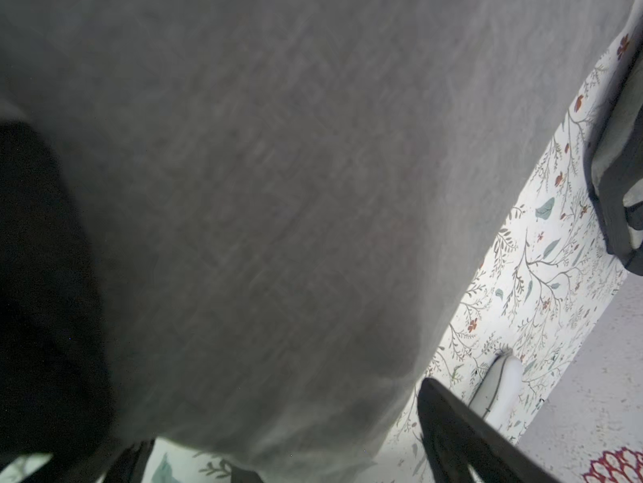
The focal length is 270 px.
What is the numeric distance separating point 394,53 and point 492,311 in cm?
24.8

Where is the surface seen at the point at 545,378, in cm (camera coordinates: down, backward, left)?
(18.2, -41.7, -31.6)

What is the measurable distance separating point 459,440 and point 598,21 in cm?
18.6

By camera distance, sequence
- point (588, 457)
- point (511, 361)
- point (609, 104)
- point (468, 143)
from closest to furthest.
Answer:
1. point (468, 143)
2. point (609, 104)
3. point (511, 361)
4. point (588, 457)

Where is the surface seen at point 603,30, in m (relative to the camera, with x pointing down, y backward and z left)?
(-0.099, -0.148, -0.140)

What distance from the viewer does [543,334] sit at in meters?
0.348

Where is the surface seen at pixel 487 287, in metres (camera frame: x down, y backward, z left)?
(0.035, -0.234, -0.134)

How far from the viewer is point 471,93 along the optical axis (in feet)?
0.289

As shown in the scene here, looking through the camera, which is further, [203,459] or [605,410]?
[605,410]

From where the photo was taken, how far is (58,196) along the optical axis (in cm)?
5.5

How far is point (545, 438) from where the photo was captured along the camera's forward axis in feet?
1.857

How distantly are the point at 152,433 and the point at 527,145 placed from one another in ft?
0.596

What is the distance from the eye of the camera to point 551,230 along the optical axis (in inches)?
10.45

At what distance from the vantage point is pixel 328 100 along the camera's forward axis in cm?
6.6

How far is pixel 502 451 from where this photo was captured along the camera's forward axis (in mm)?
67

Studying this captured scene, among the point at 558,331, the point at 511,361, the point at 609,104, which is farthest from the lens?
the point at 558,331

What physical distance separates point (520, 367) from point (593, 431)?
389 millimetres

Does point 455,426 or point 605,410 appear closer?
point 455,426

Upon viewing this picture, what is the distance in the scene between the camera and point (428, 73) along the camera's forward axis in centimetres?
7.6

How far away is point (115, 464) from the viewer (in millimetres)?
74

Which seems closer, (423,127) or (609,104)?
(423,127)

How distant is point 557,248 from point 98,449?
1.188ft

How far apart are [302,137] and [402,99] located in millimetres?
30
